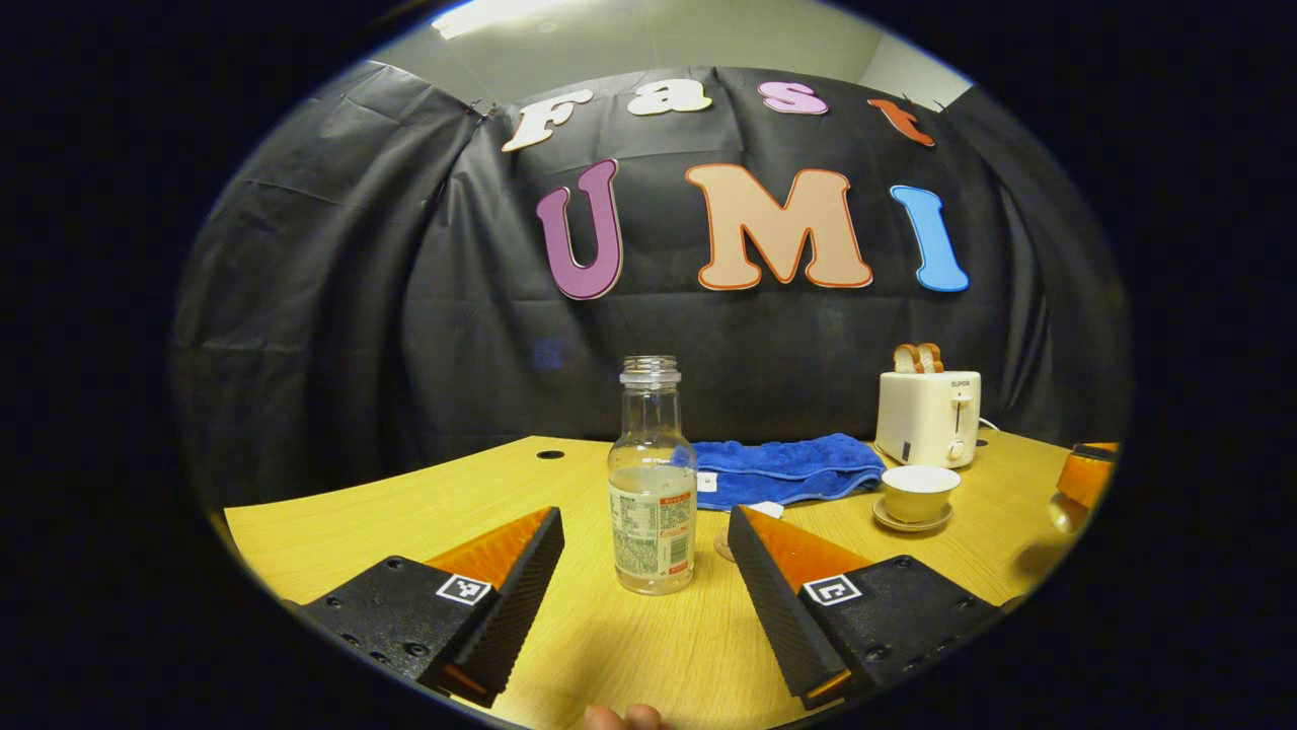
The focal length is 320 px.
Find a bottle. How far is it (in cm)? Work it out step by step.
Pixel: (652, 482)
Endpoints: (608, 477), (697, 474)
Size in pixels = √((697 - 608)² + (477 - 474)²) = 89 px
Real size ≈ 5.7 cm
Distance from the camera = focal length · real size / size in pixels = 320 · 5.7 / 89 = 20.5 cm
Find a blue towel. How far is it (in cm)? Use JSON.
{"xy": [785, 468], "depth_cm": 39.5}
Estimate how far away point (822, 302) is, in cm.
55.4
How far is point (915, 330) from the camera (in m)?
0.513
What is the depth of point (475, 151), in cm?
73.7
